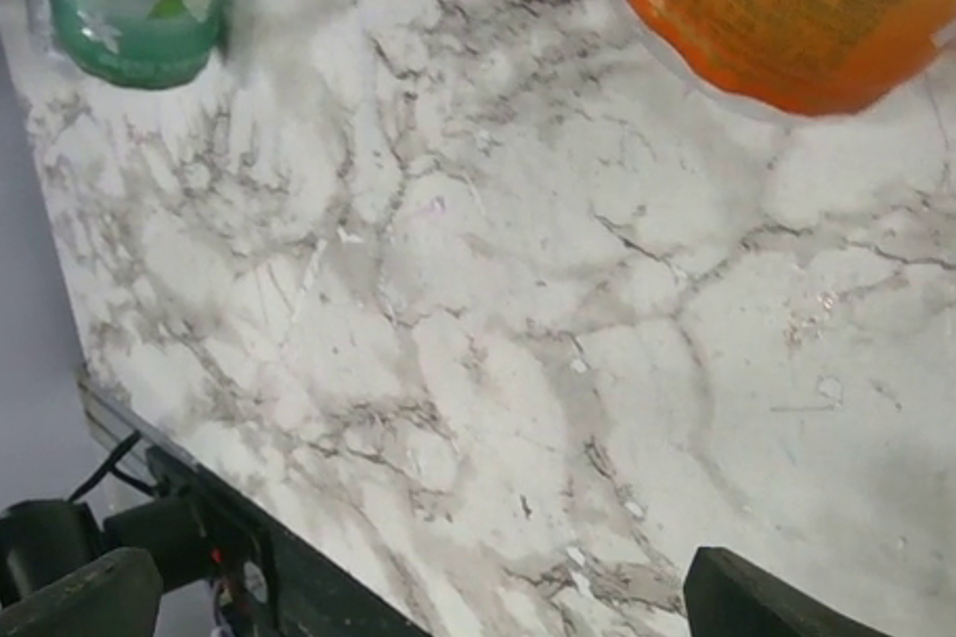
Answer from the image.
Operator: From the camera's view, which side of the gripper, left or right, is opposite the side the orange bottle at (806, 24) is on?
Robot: left
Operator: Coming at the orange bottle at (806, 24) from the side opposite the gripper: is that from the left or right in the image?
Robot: right
